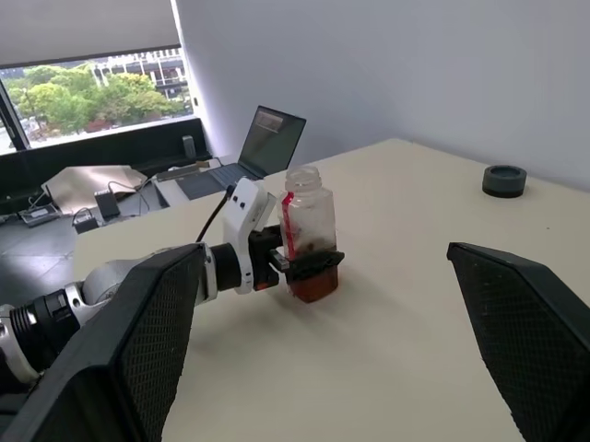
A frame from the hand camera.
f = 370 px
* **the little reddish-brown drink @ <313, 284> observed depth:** 41.2 cm
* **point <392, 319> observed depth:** 39.1 cm
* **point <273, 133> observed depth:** 97.8 cm
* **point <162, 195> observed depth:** 100.6 cm
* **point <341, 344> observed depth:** 37.1 cm
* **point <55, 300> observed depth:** 30.5 cm
